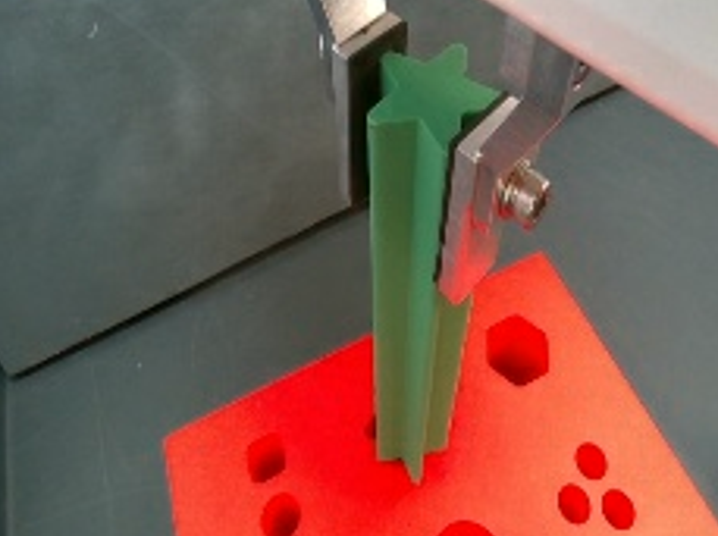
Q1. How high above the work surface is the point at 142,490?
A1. roughly 0.0 centimeters

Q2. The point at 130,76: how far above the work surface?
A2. roughly 9.5 centimeters

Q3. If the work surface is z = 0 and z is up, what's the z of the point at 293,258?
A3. roughly 0.0 centimeters

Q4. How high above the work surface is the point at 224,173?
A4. roughly 4.5 centimeters

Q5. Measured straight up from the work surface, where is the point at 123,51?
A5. roughly 10.4 centimeters

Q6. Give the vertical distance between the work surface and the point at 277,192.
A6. roughly 2.9 centimeters

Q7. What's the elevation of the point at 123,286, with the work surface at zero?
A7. roughly 1.9 centimeters

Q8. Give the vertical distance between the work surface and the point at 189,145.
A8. roughly 6.2 centimeters

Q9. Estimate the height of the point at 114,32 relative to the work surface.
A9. roughly 11.1 centimeters

